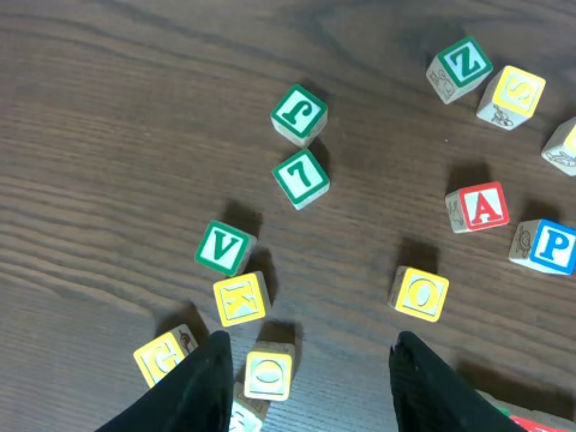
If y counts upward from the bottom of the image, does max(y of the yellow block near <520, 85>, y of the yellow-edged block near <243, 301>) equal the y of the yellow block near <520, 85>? Yes.
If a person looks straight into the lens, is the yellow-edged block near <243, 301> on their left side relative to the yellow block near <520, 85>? No.
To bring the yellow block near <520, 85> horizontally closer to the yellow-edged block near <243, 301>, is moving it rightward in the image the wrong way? Yes.
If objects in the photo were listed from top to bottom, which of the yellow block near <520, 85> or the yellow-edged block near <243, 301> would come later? The yellow-edged block.
